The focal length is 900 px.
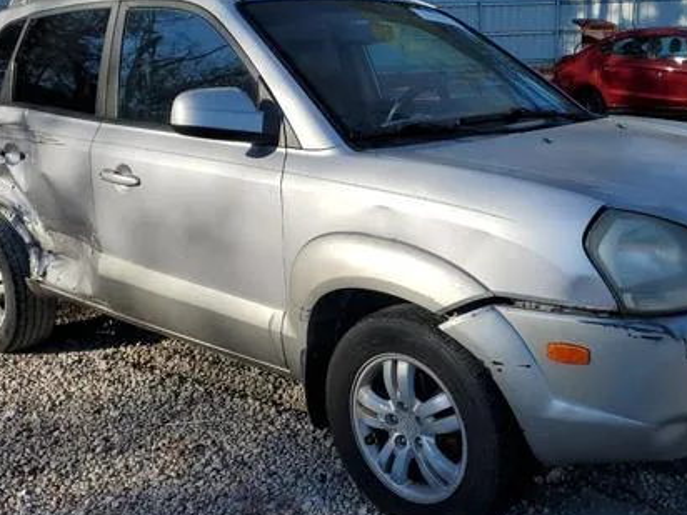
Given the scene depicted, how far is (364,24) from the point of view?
3794 mm

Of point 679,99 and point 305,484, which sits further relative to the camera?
point 679,99

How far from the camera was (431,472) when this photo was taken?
292 centimetres

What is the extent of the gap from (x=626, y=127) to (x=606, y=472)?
142cm

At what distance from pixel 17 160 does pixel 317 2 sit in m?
1.68

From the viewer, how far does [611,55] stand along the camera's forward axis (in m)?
14.7

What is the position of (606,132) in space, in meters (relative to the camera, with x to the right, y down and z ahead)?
(1.04, -0.50, 3.54)

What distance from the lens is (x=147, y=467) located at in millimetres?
3554

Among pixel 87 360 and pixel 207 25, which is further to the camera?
pixel 87 360

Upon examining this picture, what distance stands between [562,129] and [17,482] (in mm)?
2515

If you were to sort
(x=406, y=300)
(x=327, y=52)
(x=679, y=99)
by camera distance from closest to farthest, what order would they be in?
(x=406, y=300) → (x=327, y=52) → (x=679, y=99)

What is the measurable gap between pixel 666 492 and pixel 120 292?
7.66 ft

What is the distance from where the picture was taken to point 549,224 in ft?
8.30

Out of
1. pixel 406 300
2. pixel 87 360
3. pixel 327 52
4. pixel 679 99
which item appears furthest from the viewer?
pixel 679 99

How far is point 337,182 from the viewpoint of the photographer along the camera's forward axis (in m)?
3.00

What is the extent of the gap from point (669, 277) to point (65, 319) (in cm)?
381

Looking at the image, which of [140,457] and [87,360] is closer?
[140,457]

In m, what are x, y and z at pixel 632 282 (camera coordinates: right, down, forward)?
(0.80, 0.07, 2.47)

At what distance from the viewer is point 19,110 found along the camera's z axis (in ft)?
14.7

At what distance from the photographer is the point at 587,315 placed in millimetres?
2465

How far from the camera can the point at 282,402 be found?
160 inches

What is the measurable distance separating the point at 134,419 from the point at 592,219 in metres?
2.33

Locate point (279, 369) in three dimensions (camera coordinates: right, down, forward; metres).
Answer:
(-0.24, 0.41, 3.35)
